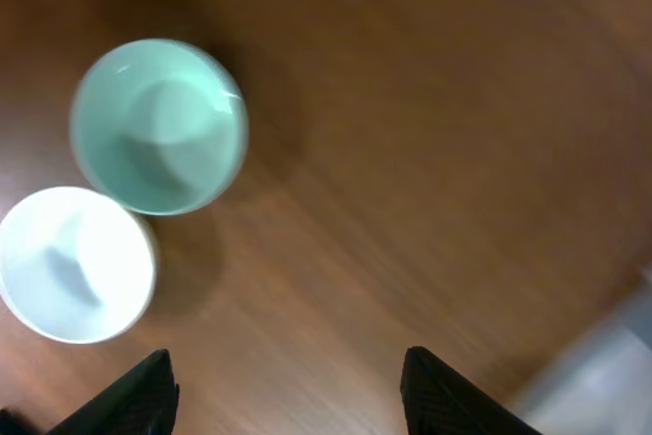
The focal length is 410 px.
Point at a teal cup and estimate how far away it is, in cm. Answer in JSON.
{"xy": [158, 114], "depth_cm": 32.4}
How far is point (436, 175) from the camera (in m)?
0.328
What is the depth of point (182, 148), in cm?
32.9
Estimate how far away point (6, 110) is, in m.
0.331
